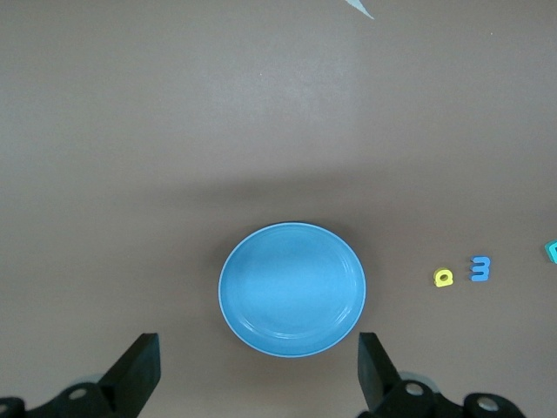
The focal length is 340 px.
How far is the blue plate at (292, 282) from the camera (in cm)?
45.1
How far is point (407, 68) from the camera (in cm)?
41.0
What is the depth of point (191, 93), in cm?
41.2
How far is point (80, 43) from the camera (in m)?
0.396
